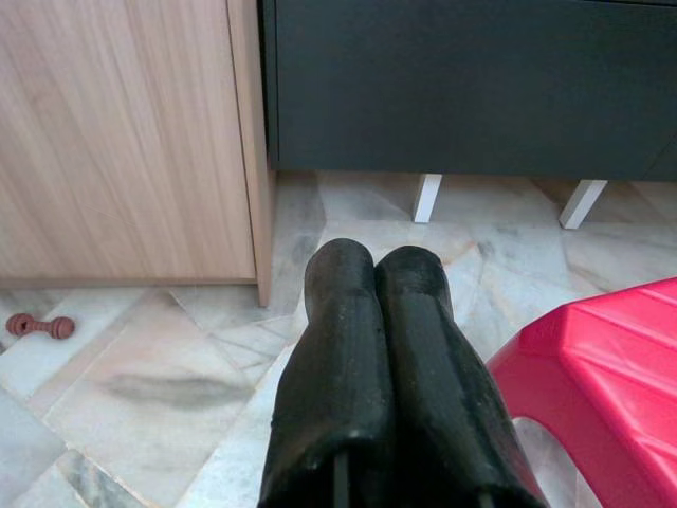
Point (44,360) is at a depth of 75.8 centimeters.
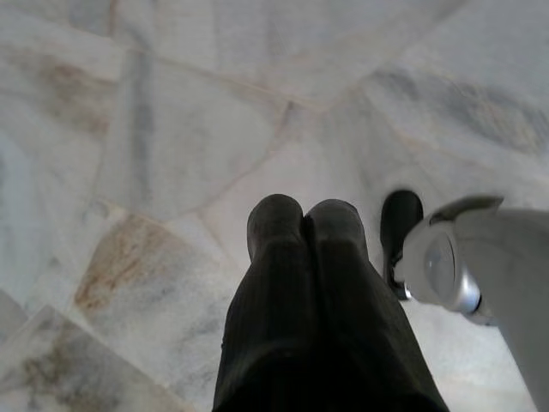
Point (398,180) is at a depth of 61.5 centimeters.
